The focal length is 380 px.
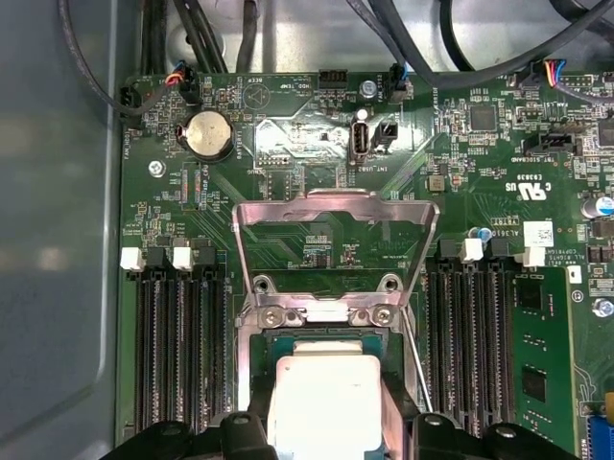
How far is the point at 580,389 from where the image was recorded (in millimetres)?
162

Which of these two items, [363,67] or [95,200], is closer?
[95,200]

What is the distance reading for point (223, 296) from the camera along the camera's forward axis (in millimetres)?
162

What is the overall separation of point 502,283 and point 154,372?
0.15 metres

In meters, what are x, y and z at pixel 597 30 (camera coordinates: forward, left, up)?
(0.171, -0.132, 0.092)

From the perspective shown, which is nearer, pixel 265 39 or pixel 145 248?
pixel 145 248

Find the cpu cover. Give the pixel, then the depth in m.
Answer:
(336, 206), 0.167 m

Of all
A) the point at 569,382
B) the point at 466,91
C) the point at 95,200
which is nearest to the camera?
the point at 569,382

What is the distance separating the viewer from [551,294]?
139mm

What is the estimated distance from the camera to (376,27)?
0.12 m

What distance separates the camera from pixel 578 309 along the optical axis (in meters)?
0.16

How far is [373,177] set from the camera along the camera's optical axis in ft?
0.55

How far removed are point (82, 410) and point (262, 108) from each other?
0.464 feet

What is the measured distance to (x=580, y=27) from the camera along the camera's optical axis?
158 millimetres

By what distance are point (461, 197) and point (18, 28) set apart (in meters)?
0.17

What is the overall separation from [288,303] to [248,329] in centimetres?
2.0

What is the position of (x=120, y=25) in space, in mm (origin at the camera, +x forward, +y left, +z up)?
(170, 83, 94)

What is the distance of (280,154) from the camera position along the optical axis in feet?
0.56
